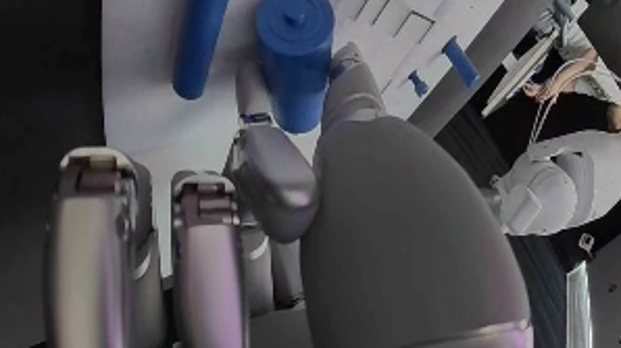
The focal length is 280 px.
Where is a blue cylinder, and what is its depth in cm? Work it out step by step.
Location: (292, 23)
Edge pixels: (261, 59), (330, 59)
Size in pixels = 330 - 261 = 69 px
Actual size: about 2.8 cm
Distance = focal length * actual size / size in pixels = 280 * 2.8 / 69 = 11.4 cm
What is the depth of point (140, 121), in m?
0.121
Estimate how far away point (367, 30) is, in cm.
15.6
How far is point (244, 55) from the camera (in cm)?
13.5
